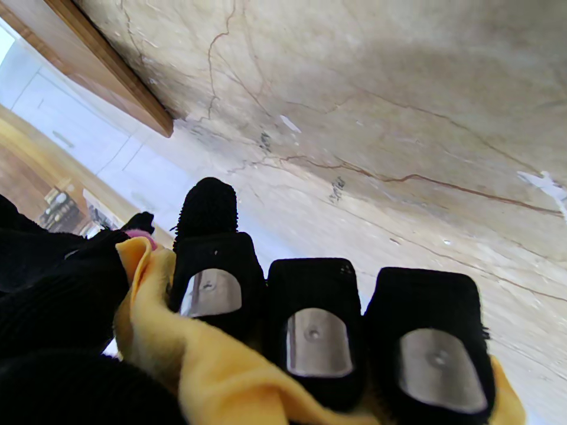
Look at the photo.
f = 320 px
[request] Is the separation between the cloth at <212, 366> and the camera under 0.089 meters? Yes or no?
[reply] yes
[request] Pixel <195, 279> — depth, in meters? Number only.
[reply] 0.074
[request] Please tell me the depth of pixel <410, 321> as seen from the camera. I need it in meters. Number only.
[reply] 0.068
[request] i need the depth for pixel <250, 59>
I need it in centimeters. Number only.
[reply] 13.3
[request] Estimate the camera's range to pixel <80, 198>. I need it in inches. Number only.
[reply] 27.9
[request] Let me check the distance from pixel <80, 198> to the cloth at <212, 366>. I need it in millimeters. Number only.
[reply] 799
